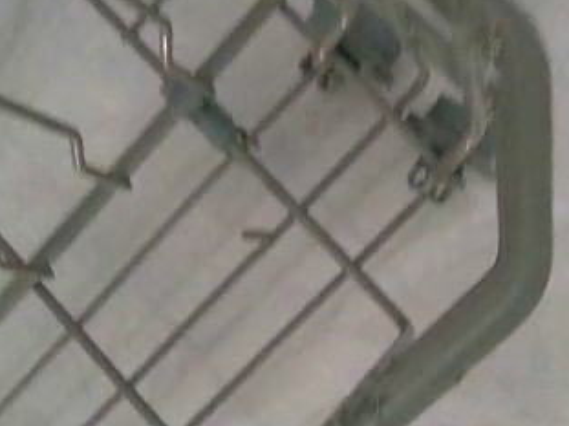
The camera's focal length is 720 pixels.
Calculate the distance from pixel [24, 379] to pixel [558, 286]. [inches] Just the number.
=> 8.5
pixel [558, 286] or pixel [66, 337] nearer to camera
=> pixel [558, 286]
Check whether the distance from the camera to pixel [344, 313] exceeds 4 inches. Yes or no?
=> Yes.
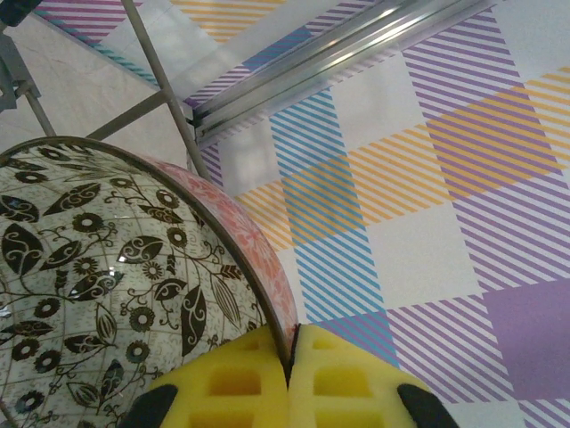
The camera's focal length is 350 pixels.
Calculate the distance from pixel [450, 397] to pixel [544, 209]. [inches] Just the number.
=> 7.2
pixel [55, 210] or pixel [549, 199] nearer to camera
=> pixel [55, 210]
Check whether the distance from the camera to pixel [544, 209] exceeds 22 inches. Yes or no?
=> No.
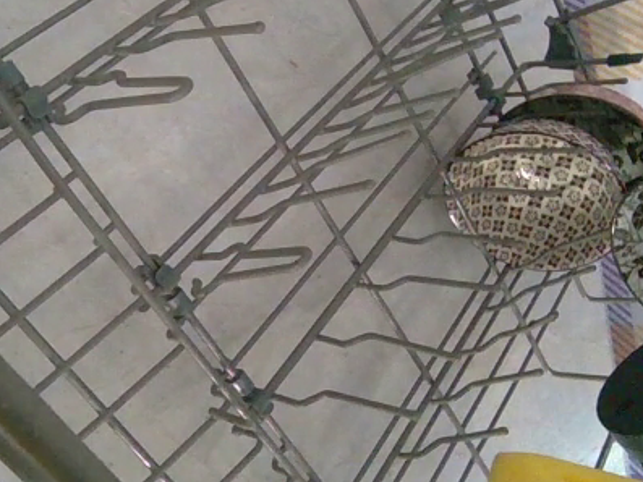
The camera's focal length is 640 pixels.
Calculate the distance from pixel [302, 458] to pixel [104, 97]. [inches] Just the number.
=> 9.6
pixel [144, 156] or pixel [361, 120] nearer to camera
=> pixel [144, 156]
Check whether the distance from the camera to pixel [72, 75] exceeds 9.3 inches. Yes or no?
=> Yes.
